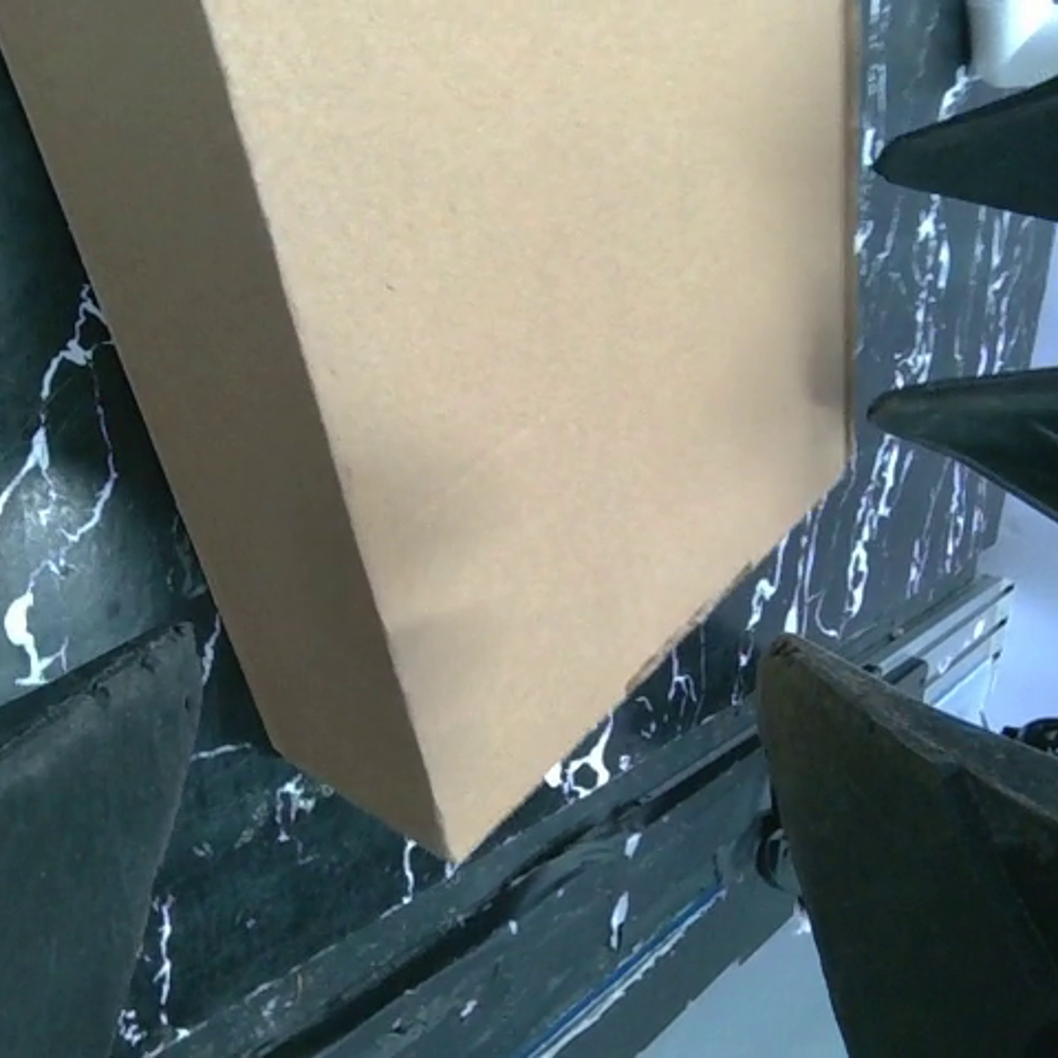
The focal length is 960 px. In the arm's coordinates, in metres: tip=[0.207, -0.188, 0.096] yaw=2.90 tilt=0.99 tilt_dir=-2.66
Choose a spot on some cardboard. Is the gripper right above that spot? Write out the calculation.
Cardboard: pixel (463, 221)
Spot straight below the gripper: (357, 609)
Offset right in the image ≈ 0.017 m
Offset up in the image ≈ 0.064 m
Image right, in the arm's axes = (cos(yaw), sin(yaw)) = (cos(2.90), sin(2.90)) = (-0.971, 0.239)
Image up, in the arm's axes = (-sin(yaw), cos(yaw)) = (-0.239, -0.971)
Move = offset right × image right + offset up × image up = 0.017 × (-0.971, 0.239) + 0.064 × (-0.239, -0.971) = (-0.032, -0.058) m
Target = tip + move = (0.207, -0.188) + (-0.032, -0.058) = (0.175, -0.246) m
Distance to move = √((-0.032)² + (-0.058)²) = 0.066 m
Lined up (within 0.02 m)? 0.066 ≥ 0.02, so no
